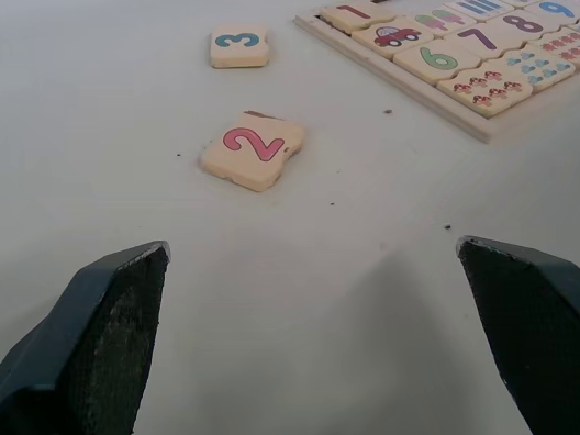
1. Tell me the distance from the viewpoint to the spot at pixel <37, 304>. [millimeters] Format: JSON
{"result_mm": 110}
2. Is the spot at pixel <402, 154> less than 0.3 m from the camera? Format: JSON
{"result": true}
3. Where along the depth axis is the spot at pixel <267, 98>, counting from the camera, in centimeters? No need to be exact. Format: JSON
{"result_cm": 18}
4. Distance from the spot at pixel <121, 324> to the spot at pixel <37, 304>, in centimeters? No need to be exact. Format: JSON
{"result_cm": 5}
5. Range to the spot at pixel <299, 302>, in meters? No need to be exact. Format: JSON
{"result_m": 0.12}
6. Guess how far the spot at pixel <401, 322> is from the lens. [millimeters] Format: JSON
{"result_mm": 115}
